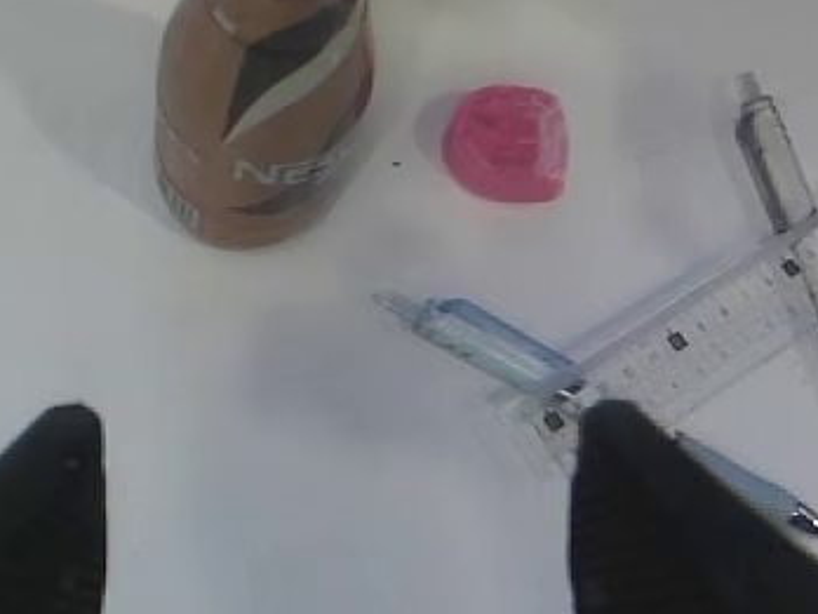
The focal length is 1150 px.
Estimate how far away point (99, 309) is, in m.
0.348
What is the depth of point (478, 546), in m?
0.335
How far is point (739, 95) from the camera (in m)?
0.418
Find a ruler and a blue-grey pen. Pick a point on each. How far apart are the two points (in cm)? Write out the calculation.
Ruler: at (696, 337), depth ≈ 36.2 cm
Blue-grey pen: at (765, 137), depth ≈ 40.3 cm
Offset across the image ≈ 7.4 cm
Depth offset = 40.3 - 36.2 = 4.1 cm
Distance = √(offset across the image² + depth offset²) = √(7.4² + 4.1²) = 8.5 cm
